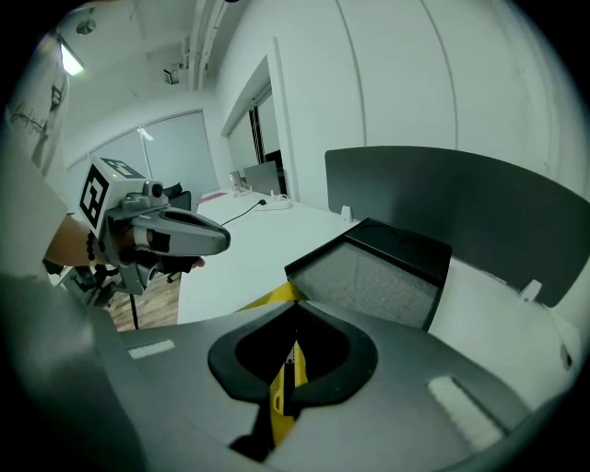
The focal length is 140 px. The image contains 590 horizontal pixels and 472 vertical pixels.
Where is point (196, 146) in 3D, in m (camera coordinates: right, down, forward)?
(-1.839, -1.616, 2.010)

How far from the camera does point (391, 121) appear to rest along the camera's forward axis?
320 millimetres

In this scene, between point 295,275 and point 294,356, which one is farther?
point 295,275

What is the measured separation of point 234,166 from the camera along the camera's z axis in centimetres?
243.8

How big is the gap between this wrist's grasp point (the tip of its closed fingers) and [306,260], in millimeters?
135

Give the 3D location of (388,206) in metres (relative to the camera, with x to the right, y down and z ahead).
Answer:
(0.262, -0.074, 0.349)

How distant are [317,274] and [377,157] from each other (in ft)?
1.111

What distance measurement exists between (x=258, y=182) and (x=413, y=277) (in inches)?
48.18

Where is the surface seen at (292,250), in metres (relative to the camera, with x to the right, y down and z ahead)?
(-0.009, 0.048, 0.389)

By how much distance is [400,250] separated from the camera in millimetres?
212

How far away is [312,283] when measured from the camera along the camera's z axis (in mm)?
205

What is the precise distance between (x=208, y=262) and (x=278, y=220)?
32.1 cm

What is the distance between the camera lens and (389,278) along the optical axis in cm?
18.3

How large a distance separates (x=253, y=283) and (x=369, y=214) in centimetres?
39.0

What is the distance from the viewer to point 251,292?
0.898ft

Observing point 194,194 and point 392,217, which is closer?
point 392,217

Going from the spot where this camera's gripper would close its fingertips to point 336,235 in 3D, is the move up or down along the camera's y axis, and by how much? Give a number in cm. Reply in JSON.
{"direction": "up", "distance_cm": 4.5}

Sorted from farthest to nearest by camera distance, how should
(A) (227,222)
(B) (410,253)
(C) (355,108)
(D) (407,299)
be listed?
(A) (227,222) → (C) (355,108) → (B) (410,253) → (D) (407,299)

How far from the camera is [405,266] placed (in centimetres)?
18.6

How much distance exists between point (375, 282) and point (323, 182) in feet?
1.960

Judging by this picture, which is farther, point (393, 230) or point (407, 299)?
point (393, 230)

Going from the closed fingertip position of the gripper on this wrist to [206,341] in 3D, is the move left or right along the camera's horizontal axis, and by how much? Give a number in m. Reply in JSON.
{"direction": "left", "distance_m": 0.030}

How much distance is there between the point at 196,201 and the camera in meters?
2.330

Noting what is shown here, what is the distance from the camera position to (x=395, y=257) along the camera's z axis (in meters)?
0.200

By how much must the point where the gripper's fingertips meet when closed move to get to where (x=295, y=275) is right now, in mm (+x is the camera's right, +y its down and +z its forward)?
(6, 17, 119)

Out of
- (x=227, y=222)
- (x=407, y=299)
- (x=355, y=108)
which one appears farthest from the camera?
(x=227, y=222)

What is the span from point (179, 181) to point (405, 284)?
3148 millimetres
